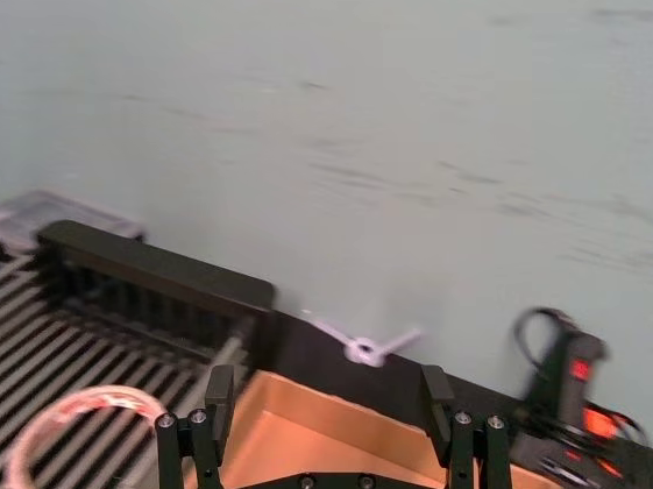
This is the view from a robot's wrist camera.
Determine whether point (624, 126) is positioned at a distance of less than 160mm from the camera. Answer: No
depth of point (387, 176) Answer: Approximately 339mm
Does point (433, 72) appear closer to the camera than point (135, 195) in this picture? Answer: Yes
